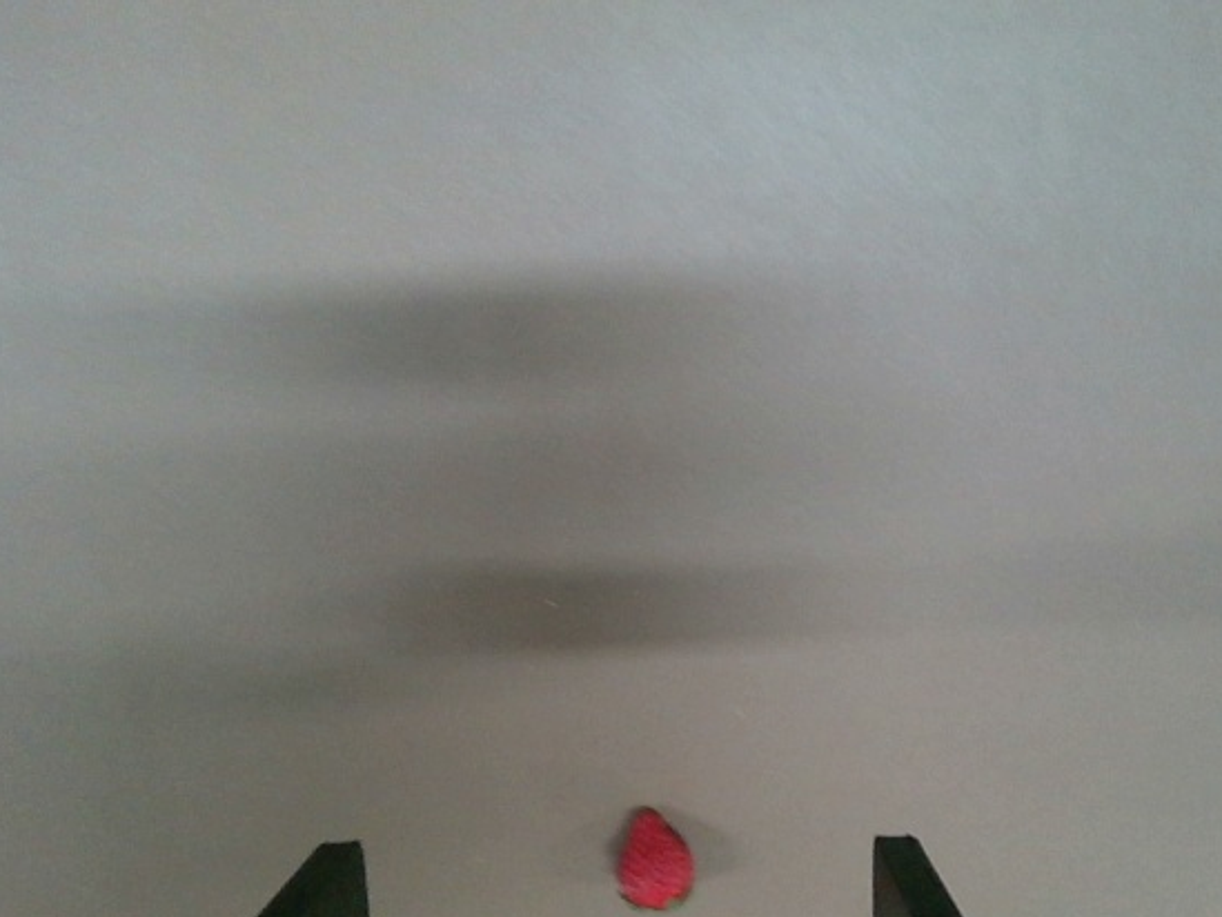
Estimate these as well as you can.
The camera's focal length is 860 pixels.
I want to know how far the strawberry is from the camera. A rough figure will do.
Approximately 336 mm
Does the strawberry fit in 70 mm of space side to side? Return a boolean.
True
